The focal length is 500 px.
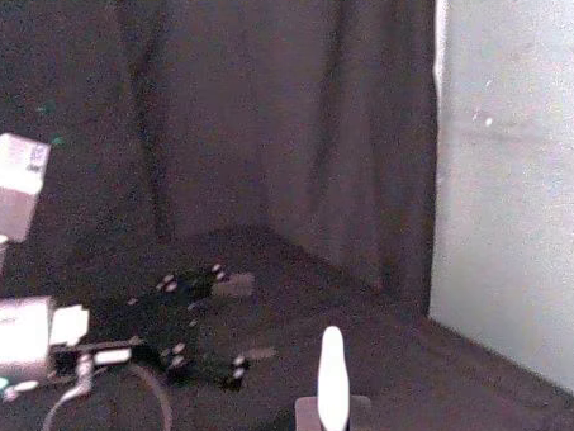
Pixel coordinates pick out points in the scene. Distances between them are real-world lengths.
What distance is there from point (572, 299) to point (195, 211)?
619 mm

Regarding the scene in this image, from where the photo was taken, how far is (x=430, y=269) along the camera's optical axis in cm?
94.0

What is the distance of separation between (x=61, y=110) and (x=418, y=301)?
0.70 metres

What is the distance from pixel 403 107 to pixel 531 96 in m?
0.20

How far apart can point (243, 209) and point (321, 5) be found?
0.36 metres

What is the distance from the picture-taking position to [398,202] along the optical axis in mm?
904

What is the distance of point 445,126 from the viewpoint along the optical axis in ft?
2.86

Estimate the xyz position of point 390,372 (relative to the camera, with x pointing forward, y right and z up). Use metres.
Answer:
(0.485, 0.103, -0.154)

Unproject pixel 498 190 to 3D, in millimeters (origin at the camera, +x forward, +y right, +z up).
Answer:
(809, 347, 40)

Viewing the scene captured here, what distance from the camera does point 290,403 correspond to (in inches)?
17.77

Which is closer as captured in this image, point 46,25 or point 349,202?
point 46,25

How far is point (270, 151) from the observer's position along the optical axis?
87.1 centimetres

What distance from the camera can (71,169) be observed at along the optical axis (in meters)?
0.74

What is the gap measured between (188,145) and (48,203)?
0.748ft

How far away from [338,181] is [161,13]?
401 mm

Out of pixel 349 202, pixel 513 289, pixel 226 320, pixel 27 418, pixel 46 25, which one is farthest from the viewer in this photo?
pixel 349 202

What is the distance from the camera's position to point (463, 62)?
2.678 ft

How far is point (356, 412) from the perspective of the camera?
0.477 feet

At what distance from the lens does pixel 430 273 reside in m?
0.94

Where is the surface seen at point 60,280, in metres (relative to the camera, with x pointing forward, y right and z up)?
(0.736, -0.333, -0.096)

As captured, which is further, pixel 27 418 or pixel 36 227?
pixel 36 227

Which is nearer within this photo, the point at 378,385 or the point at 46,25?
the point at 378,385

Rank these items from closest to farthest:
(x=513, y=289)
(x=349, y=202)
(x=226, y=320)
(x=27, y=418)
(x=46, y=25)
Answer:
(x=27, y=418) < (x=226, y=320) < (x=46, y=25) < (x=513, y=289) < (x=349, y=202)
